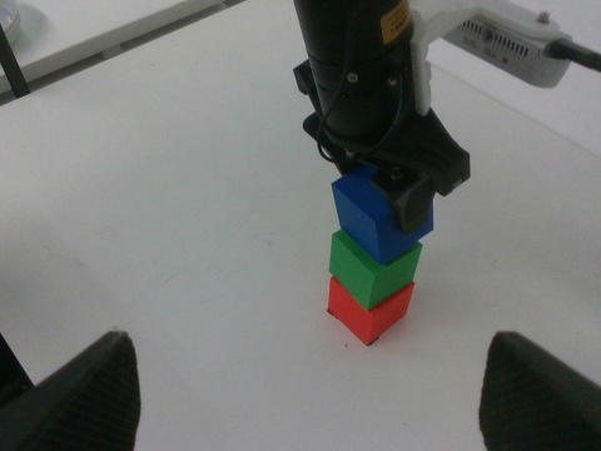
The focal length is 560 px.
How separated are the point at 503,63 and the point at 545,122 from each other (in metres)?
0.39

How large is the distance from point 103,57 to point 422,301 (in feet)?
1.92

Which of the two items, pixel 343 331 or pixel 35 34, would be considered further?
pixel 35 34

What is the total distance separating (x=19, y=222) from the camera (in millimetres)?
560

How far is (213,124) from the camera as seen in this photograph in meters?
0.67

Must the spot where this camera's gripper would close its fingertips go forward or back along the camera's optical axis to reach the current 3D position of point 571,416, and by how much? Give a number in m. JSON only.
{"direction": "back", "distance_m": 0.030}

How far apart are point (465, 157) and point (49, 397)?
0.27 m

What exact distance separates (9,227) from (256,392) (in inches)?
12.00

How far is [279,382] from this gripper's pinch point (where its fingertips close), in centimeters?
35.4

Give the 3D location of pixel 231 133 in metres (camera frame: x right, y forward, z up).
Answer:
(-0.081, 0.659, 0.108)

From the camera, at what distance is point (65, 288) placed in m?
0.51

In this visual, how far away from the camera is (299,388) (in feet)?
1.50

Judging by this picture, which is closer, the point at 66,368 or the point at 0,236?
the point at 66,368

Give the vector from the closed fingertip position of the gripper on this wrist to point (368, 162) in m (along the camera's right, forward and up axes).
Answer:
(0.041, 0.235, 0.072)

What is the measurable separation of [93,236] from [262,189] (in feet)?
0.58

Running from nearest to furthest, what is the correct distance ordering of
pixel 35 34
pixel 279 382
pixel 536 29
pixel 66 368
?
1. pixel 66 368
2. pixel 536 29
3. pixel 279 382
4. pixel 35 34

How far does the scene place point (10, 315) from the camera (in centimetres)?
48.9

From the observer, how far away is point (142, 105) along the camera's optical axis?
0.69 metres

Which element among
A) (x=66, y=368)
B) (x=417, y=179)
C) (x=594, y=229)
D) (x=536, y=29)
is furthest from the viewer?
(x=594, y=229)

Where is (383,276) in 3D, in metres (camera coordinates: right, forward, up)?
(0.061, 0.417, -0.037)

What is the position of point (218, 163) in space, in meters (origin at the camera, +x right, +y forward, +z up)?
(-0.091, 0.624, 0.069)

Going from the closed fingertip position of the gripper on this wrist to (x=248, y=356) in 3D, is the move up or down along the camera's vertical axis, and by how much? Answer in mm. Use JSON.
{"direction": "down", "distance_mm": 77}

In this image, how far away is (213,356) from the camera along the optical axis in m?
0.47

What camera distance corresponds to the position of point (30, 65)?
0.74 meters

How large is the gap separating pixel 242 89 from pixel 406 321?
373 mm

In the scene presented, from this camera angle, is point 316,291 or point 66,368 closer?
point 66,368

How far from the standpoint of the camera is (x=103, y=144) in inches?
25.15
